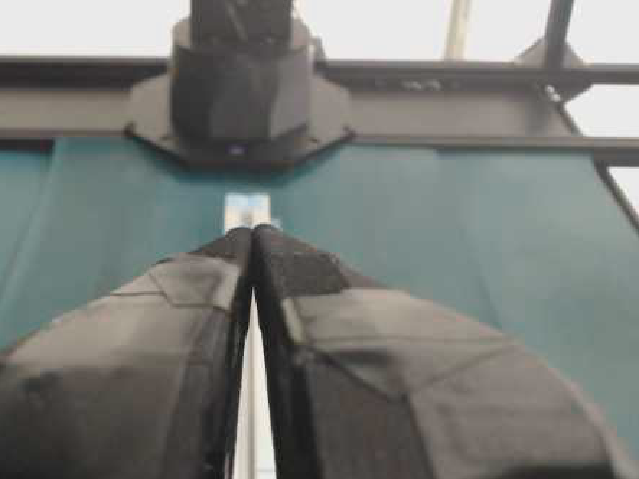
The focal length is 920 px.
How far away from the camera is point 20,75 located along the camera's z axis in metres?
0.730

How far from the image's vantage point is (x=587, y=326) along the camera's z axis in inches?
20.13

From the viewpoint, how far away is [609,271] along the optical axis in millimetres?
551

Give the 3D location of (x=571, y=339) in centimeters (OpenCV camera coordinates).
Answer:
(13.4, 5.3, 50.2)

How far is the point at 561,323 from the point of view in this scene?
51.2 cm

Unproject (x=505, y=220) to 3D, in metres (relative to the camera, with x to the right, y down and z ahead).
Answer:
(0.118, -0.013, 0.592)

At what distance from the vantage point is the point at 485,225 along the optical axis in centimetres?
58.6

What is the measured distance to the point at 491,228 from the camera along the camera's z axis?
583mm

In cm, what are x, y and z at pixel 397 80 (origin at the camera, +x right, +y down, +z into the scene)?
(6.6, -13.4, 77.5)

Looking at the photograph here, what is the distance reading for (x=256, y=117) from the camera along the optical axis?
60.3 cm

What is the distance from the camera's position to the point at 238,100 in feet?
1.947

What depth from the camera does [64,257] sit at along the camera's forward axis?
1.681ft
